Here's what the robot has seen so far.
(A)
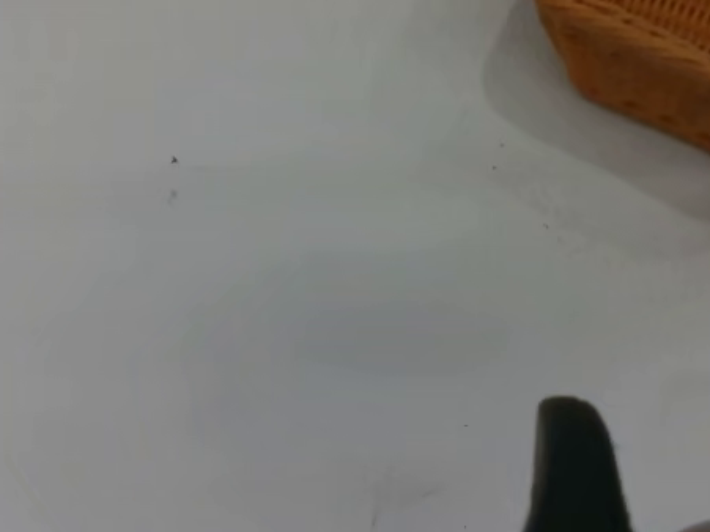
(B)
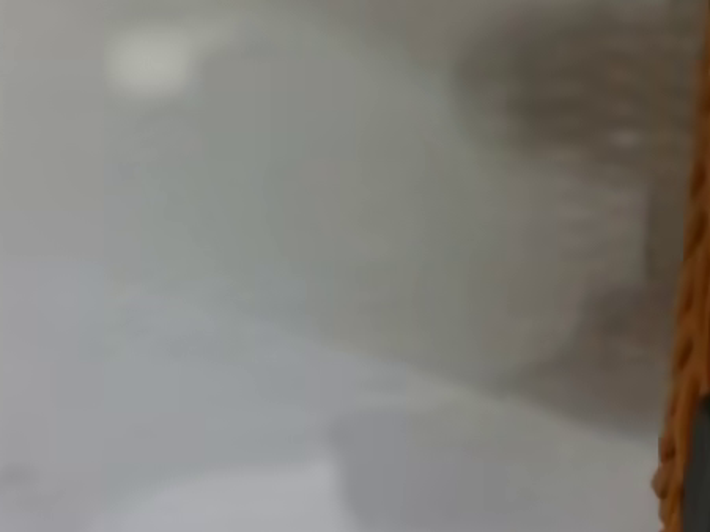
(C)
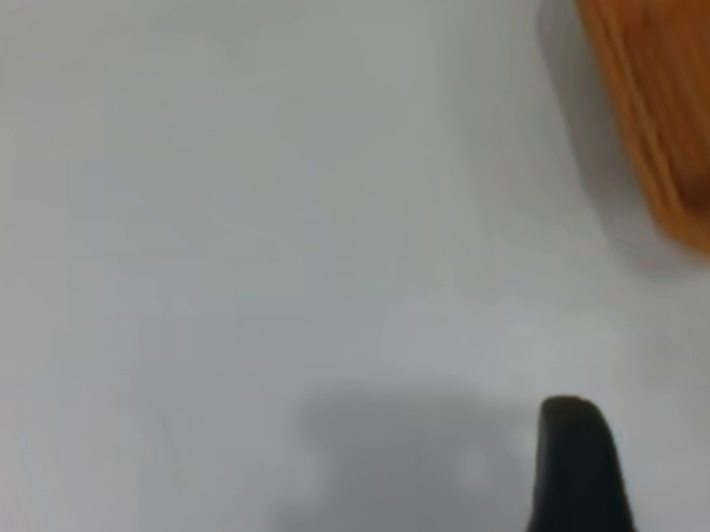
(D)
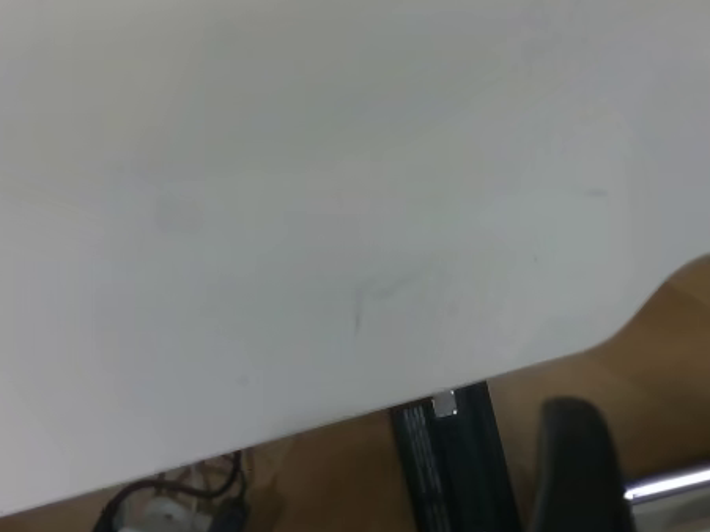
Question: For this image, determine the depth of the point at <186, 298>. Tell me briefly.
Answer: The point at <186, 298> sits 39.8 centimetres from the camera.

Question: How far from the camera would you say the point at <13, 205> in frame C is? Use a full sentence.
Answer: Looking through the camera, the point at <13, 205> in frame C is about 58.5 centimetres away.

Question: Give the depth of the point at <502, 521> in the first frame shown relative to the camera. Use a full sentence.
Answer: The photo places the point at <502, 521> in the first frame shown at a depth of 41.3 centimetres.

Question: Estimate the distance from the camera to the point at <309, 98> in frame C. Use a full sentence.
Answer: The camera is separated from the point at <309, 98> in frame C by 57.8 centimetres.

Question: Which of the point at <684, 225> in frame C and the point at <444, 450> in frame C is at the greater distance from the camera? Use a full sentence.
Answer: Of the point at <684, 225> in frame C and the point at <444, 450> in frame C, the one sitting further away is the point at <444, 450> in frame C.

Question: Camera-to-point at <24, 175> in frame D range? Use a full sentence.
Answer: Looking through the camera, the point at <24, 175> in frame D is about 40.8 centimetres away.

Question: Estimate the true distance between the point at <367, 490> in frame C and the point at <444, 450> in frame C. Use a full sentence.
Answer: A string stretched from the point at <367, 490> in frame C to the point at <444, 450> in frame C would measure 4.8 centimetres.

